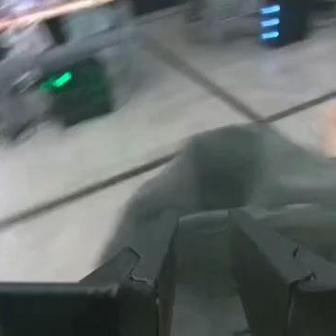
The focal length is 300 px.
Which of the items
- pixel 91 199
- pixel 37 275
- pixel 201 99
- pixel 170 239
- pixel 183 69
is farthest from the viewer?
pixel 183 69

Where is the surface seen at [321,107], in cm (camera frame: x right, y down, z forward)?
(108.5, -42.5, 209.5)

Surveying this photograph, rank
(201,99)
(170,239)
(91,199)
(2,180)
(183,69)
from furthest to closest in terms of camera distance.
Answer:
(183,69) > (201,99) > (2,180) > (91,199) > (170,239)

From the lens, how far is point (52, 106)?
101.17 inches

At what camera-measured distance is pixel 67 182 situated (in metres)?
1.978

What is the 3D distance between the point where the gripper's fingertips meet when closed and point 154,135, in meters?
2.116

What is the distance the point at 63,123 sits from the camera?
253.6 cm

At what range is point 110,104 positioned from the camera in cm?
251.1

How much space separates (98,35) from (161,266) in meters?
2.661

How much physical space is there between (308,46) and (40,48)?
2.472 m

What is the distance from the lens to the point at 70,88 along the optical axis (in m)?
2.344

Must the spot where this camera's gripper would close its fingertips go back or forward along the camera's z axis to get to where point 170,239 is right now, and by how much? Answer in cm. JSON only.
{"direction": "back", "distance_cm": 3.0}

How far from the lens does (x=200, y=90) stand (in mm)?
2632

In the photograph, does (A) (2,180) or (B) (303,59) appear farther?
(B) (303,59)

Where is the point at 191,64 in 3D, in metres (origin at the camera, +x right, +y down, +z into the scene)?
(0.245, -1.064, 3.092)

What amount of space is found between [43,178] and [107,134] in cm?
57.7

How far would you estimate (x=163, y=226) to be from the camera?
0.287 feet

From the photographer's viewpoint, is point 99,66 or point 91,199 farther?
point 99,66

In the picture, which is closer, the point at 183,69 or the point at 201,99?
the point at 201,99

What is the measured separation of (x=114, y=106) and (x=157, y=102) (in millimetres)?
364

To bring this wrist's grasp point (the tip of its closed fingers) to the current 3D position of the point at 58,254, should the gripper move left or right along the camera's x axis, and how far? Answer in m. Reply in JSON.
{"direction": "left", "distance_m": 0.562}

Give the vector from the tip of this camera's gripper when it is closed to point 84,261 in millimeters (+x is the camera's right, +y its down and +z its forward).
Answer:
(-412, 428, 1340)

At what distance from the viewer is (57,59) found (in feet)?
7.292

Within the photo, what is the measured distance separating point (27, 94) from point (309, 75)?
236.9 centimetres

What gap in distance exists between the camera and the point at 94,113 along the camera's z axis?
250.9 centimetres

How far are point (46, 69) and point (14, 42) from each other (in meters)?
0.442

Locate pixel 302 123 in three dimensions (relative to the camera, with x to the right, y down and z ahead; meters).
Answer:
(0.903, -0.297, 1.991)
